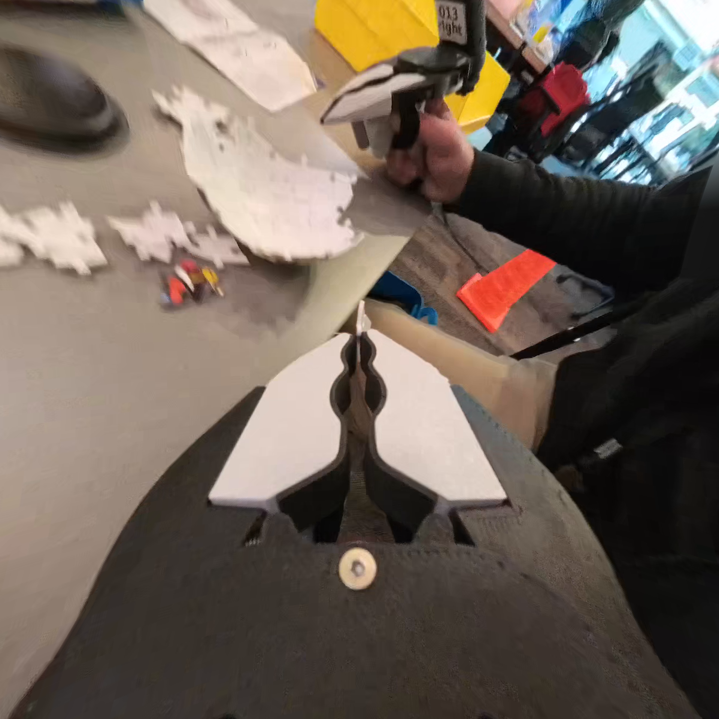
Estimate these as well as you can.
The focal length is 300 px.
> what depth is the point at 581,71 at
about 229.2 centimeters
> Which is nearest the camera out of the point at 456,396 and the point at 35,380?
the point at 456,396
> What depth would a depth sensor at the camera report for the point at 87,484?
about 13.6 centimeters
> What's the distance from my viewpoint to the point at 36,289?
about 15.8 centimeters
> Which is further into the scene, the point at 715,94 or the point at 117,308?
the point at 715,94
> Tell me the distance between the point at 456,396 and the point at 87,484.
about 16.5 centimeters
